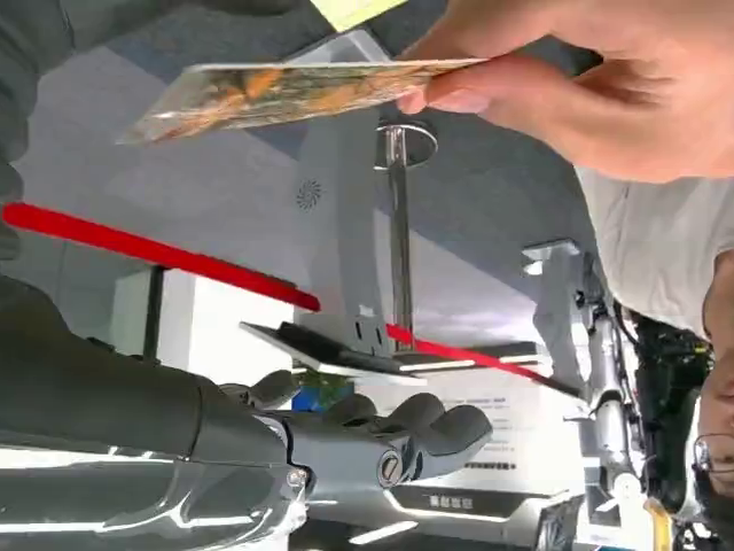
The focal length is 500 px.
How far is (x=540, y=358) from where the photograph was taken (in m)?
7.60

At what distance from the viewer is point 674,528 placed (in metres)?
1.58

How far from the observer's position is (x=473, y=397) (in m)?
8.05

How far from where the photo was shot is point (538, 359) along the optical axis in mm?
7602

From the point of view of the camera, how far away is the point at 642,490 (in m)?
1.60

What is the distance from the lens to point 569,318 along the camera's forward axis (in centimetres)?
333.8

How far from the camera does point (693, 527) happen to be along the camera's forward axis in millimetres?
1567

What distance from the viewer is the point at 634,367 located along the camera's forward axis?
174.4 cm
